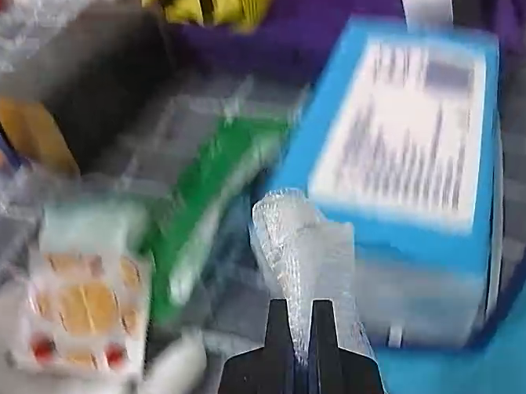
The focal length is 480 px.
Input: Is the claim 'the blue tissue pack is not on the right side of the photo' correct?
Output: no
Input: If I flick the blue tissue pack sideways toward whichever left-or-right border of the image is farthest, does it go right or left?
Output: left
